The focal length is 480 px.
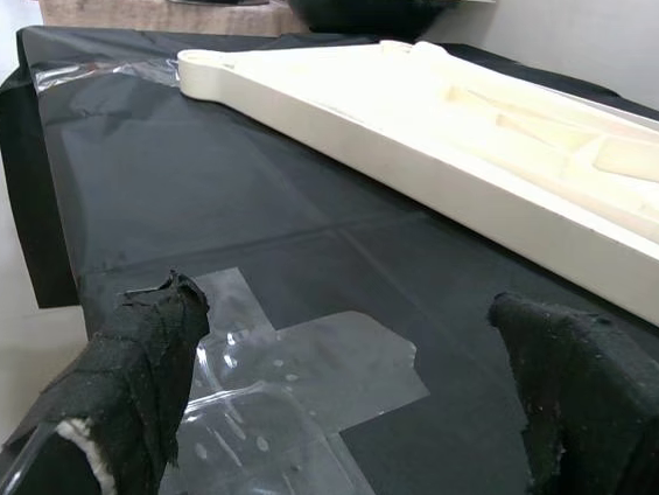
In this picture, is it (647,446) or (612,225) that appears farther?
(612,225)

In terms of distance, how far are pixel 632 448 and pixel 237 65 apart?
0.429 meters

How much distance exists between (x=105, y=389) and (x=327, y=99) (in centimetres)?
34.2

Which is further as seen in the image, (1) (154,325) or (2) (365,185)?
(2) (365,185)

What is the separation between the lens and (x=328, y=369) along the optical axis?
0.633 ft

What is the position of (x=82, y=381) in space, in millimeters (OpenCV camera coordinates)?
(-33, 18, 63)

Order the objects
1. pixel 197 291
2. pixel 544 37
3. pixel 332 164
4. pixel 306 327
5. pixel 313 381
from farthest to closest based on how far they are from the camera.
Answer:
1. pixel 544 37
2. pixel 332 164
3. pixel 306 327
4. pixel 313 381
5. pixel 197 291

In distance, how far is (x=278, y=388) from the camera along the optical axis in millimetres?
182

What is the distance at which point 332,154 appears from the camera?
1.204 feet

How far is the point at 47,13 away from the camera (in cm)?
82.6

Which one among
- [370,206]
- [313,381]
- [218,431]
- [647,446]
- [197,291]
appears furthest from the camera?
[370,206]

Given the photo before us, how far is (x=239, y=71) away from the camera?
0.417m

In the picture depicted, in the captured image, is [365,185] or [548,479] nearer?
[548,479]

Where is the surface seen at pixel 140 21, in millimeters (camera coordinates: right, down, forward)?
(-362, -433, 900)

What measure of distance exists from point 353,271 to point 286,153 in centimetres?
14.9

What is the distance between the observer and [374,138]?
346mm

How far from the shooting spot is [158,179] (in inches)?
11.90

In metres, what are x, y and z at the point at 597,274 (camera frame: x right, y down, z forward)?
(0.152, 0.016, 0.270)

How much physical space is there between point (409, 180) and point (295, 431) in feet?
0.688

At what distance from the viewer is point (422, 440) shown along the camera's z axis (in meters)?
0.171

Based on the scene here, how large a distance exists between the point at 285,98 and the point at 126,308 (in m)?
0.332

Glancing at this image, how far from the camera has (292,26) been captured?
3.296 ft

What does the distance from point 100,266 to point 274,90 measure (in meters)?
0.227
